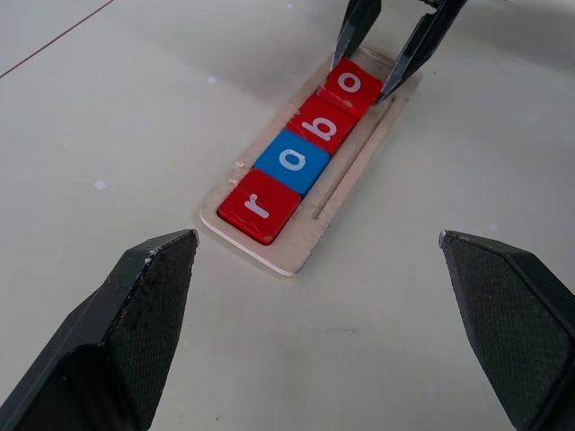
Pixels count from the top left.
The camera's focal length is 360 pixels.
Question: Could you tell me whether the red block seen at (260, 206) would fit into a gap 60 mm wide?
Answer: yes

Question: Camera-to-red block seen at (260, 206) range?
Answer: Approximately 174 mm.

